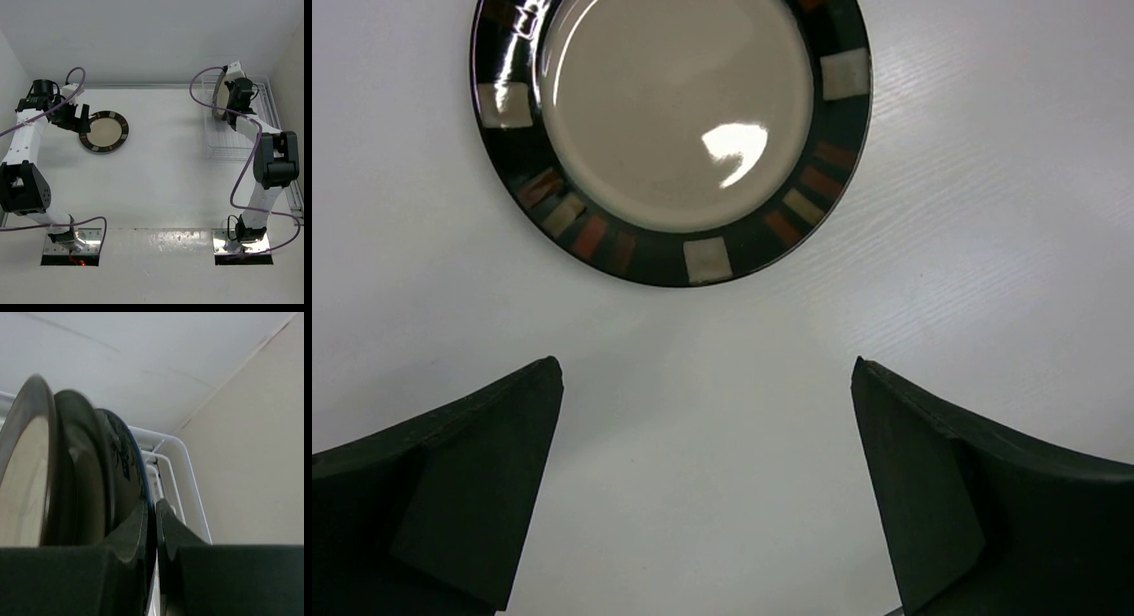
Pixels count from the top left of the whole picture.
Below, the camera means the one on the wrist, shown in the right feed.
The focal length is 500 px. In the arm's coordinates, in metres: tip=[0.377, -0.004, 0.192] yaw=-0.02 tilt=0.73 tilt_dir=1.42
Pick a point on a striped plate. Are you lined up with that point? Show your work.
Striped plate: pixel (673, 122)
Spot straight below the gripper: (685, 296)
Error right in the image: about -0.005 m
Error up in the image: about 0.105 m
Image right, in the arm's axes = (cos(yaw), sin(yaw)) = (cos(-0.02), sin(-0.02)) = (1.000, -0.020)
Image up, in the arm's axes = (-sin(yaw), cos(yaw)) = (0.020, 1.000)
Move = error right * image right + error up * image up = -0.005 * (1.000, -0.020) + 0.105 * (0.020, 1.000) = (-0.003, 0.105) m
New position = tip + move = (0.377, -0.004) + (-0.003, 0.105) = (0.374, 0.101) m
Length of the move = sqrt((-0.003)^2 + 0.105^2) = 0.105 m
Lined up (within 0.02 m)? 0.105 >= 0.02, so no
